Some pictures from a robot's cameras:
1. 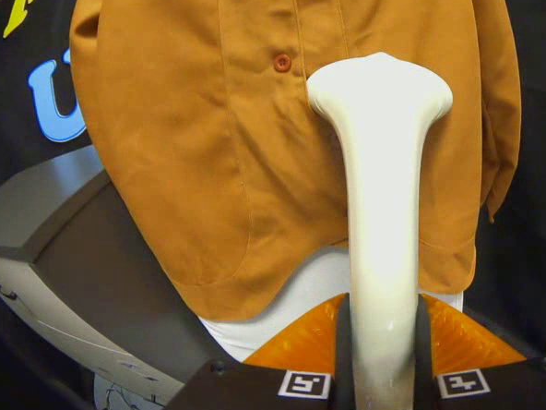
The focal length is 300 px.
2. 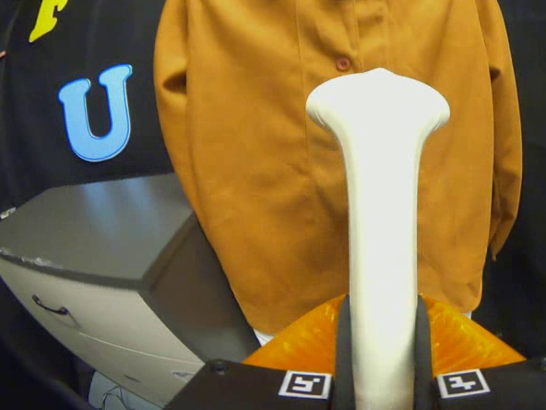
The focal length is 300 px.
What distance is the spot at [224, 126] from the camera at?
About 32.0 centimeters
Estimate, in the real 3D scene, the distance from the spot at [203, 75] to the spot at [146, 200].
About 22.1 centimeters
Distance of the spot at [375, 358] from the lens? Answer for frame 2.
About 10.7 centimeters
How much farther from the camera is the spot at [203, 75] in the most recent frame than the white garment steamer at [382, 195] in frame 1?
17.8 centimeters
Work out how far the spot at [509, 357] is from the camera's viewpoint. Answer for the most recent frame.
About 6.6 centimeters
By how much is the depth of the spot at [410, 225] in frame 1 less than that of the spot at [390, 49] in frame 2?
14.3 centimeters
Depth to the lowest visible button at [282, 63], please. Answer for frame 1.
About 22.6 centimeters
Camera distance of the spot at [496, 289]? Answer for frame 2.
About 73.9 centimeters
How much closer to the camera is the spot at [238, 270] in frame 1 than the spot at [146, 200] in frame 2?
11.4 centimeters
